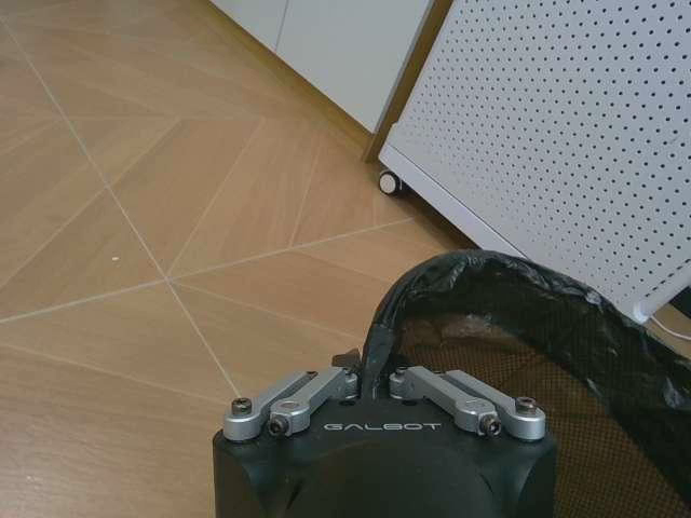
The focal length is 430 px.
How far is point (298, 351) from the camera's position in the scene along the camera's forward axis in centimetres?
54.9

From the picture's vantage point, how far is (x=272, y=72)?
1258 millimetres

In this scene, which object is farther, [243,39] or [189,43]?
[243,39]

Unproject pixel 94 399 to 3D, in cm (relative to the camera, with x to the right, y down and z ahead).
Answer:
(-25.0, 13.4, 41.7)

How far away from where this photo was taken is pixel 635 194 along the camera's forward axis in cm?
65.7

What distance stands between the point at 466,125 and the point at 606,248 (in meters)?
0.337

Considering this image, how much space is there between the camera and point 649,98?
619 mm

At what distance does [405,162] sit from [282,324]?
51.7 centimetres

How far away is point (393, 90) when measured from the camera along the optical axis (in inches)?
37.77

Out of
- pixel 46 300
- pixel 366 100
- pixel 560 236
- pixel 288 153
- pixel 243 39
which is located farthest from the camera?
pixel 243 39

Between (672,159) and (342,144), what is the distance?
698 mm

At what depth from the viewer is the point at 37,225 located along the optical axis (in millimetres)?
556

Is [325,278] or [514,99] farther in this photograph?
[514,99]

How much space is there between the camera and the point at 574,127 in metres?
0.697

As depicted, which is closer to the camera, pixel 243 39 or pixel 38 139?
pixel 38 139

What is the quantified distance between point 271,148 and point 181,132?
18.6cm

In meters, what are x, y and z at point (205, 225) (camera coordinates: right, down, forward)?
(-0.225, -0.064, 0.673)

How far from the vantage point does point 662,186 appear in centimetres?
63.1

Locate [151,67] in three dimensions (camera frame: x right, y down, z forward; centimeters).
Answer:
(-47.7, -48.1, 102.5)

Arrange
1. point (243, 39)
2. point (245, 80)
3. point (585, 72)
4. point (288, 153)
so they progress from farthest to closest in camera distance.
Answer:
point (243, 39) → point (245, 80) → point (288, 153) → point (585, 72)

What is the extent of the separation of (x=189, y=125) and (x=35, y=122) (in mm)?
266

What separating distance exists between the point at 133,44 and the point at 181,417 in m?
1.048

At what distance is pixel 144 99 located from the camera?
90.1 cm
